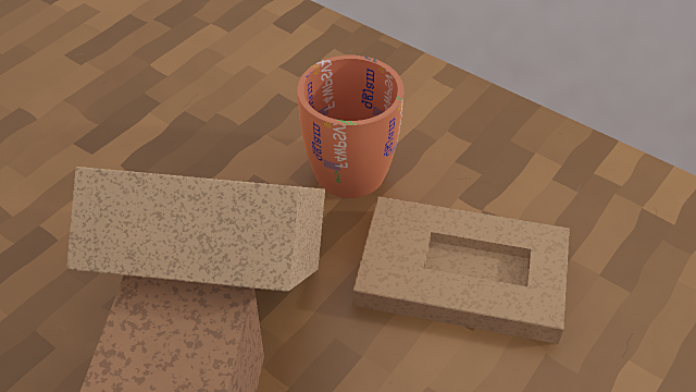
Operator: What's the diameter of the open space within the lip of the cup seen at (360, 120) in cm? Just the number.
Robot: 5.0
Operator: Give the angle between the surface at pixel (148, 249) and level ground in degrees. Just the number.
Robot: 42
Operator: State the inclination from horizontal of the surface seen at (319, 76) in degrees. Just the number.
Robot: 89
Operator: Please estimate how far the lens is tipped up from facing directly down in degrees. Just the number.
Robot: 42
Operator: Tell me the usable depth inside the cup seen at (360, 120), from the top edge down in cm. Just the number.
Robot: 6.1
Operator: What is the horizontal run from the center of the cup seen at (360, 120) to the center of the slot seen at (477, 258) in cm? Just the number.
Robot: 9.9
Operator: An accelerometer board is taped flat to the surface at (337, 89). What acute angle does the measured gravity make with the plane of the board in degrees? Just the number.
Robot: 3
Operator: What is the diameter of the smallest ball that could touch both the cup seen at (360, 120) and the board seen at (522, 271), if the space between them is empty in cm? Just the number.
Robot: 1.0
